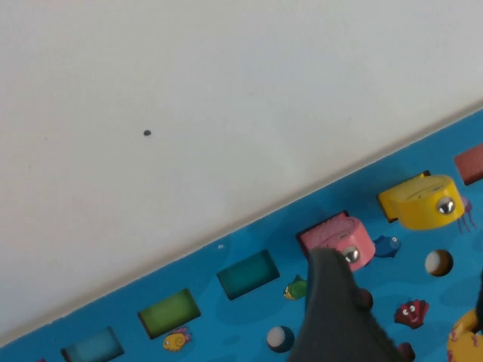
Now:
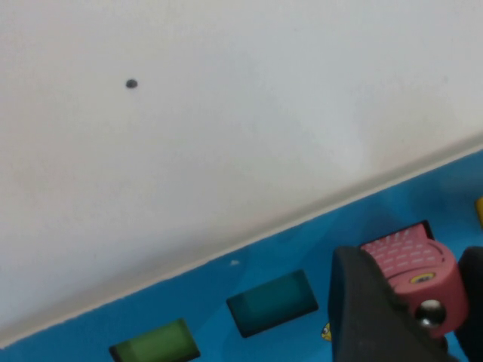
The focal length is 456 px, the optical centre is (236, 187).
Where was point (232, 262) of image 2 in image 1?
[219, 246]
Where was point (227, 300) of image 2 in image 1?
[217, 273]
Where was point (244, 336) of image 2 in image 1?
[230, 299]
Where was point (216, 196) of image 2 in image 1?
[206, 202]
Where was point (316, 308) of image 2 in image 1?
[278, 276]
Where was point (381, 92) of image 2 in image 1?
[309, 128]
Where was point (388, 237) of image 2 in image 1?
[323, 223]
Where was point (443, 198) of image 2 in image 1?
[356, 194]
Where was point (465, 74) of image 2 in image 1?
[363, 113]
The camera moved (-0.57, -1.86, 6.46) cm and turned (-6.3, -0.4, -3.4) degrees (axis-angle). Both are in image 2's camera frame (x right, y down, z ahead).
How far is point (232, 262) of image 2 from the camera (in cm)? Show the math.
Same point in image 1: (219, 246)
Lens distortion: small
Without the rotation = (219, 246) rotated by (6.3, 0.4, 3.4) degrees = (220, 195)
Parallax in y = 195 - 262 = -67 px
Pixels from centre = 195 - 187 = 8 px
Depth = (focal length × move down - pixels from centre × move ahead) / parallax = (456 × (-1.86) - 8 × 6.46) / (-67) = (-848.16 - 51.68) / (-67) = -899.84 / (-67) = 13.4 cm
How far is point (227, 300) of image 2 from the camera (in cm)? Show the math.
Same point in image 1: (217, 273)
Lens distortion: small
Without the rotation = (217, 273) rotated by (6.3, 0.4, 3.4) degrees = (217, 221)
Parallax in y = 221 - 300 = -79 px
Pixels from centre = 221 - 187 = 34 px
Depth = (focal length × move down - pixels from centre × move ahead) / parallax = (456 × (-1.86) - 34 × 6.46) / (-79) = (-848.16 - 219.64) / (-79) = -1067.8 / (-79) = 13.5 cm
